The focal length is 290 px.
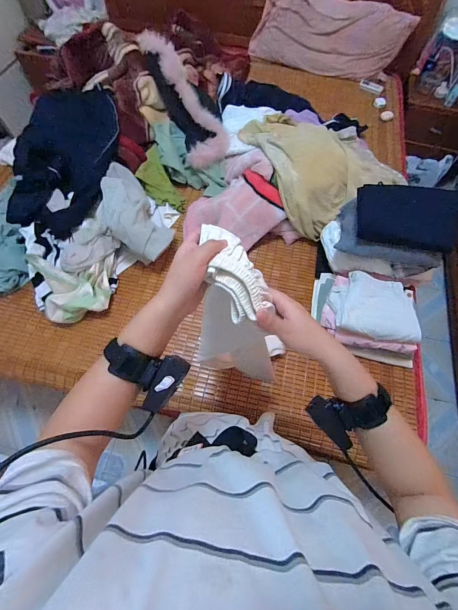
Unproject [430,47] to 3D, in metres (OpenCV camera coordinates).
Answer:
(1.084, -1.384, 1.501)

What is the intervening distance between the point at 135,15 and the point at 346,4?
4.023ft

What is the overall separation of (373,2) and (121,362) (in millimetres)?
2121

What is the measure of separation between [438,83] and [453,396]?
1.65m

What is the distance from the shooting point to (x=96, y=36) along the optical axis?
1219 millimetres

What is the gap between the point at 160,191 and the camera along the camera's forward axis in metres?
1.16

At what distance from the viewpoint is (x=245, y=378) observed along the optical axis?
2.918 feet

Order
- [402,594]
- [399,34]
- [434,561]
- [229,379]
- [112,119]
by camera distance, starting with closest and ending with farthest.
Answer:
[402,594] → [434,561] → [229,379] → [112,119] → [399,34]

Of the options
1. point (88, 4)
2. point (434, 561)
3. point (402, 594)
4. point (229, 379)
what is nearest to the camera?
point (402, 594)

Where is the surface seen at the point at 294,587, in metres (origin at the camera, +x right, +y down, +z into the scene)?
(0.043, 0.185, 0.197)

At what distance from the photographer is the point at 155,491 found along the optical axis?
0.28m

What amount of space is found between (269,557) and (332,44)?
2132mm

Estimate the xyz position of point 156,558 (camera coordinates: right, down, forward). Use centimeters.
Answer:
(-4.8, 16.7, 20.1)

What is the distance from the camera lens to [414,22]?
145.0 cm

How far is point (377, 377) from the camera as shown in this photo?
898mm

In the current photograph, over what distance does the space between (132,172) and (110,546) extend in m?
1.18

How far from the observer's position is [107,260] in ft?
3.32

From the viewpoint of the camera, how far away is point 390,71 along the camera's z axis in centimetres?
155.0

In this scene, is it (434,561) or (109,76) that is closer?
(434,561)

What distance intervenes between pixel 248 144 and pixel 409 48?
128.0 centimetres

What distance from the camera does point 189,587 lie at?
0.617 ft

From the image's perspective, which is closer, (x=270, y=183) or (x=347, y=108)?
(x=270, y=183)

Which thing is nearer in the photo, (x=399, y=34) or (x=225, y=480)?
(x=225, y=480)
